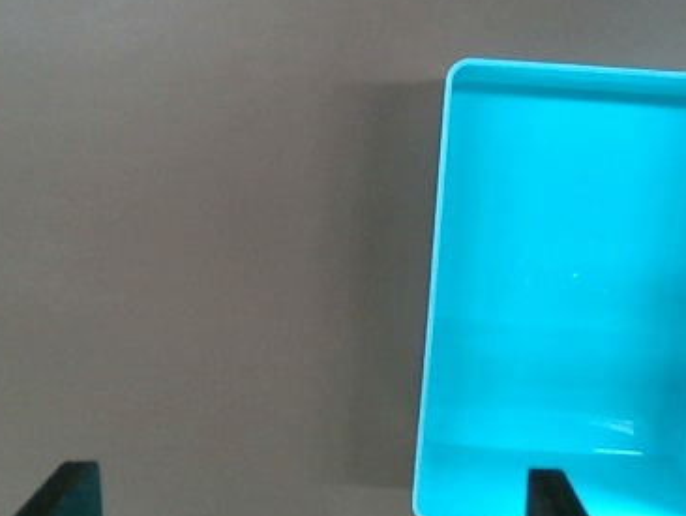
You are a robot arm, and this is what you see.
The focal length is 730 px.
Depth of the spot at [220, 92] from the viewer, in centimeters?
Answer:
55.5 cm, roughly.
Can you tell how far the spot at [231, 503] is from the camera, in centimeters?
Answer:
Approximately 63.4 cm.
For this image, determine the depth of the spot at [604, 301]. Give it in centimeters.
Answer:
Roughly 57.6 cm from the viewpoint.
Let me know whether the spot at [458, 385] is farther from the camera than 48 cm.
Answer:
Yes.
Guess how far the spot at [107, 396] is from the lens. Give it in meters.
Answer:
0.617 m.
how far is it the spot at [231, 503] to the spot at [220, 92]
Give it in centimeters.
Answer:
The distance is about 34.5 cm.
